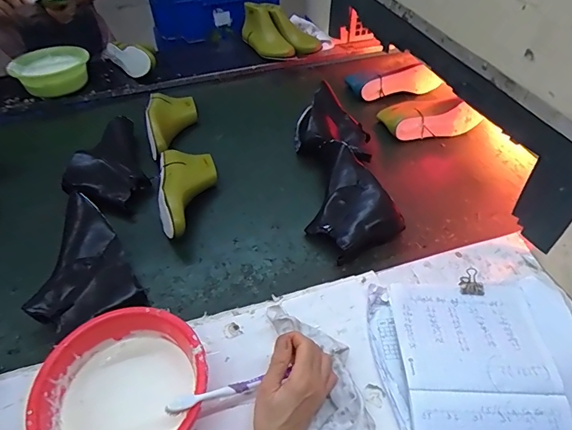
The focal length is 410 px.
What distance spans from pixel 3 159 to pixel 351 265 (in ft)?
2.57

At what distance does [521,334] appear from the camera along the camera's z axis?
1.901 feet

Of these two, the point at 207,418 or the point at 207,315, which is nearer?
the point at 207,418

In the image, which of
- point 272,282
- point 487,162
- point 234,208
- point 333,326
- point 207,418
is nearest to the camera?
point 207,418

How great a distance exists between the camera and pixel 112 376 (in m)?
0.53

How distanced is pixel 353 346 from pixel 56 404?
1.244 feet

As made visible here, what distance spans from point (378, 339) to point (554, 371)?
0.761 feet

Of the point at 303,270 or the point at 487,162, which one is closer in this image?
the point at 303,270

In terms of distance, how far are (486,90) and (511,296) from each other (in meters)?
0.34

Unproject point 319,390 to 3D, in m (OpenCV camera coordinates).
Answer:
(0.039, 0.204, 0.482)

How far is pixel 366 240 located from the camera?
2.367 ft

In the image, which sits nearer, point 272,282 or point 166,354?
point 166,354

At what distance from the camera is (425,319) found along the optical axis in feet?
1.94

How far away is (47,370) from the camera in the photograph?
481 millimetres

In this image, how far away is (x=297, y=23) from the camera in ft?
4.17

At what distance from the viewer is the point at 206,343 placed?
58.1cm

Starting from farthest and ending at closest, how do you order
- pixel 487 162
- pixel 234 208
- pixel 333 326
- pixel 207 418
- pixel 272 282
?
pixel 487 162, pixel 234 208, pixel 272 282, pixel 333 326, pixel 207 418

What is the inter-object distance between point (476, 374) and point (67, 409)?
0.52m

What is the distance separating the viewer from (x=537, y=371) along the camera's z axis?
54.8cm

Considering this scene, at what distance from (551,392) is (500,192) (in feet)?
1.33

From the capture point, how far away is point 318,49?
118.2cm

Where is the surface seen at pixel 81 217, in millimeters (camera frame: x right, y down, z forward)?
(-339, 4, 684)

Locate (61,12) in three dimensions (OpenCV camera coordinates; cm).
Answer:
(-64.4, -58.3, 117.8)
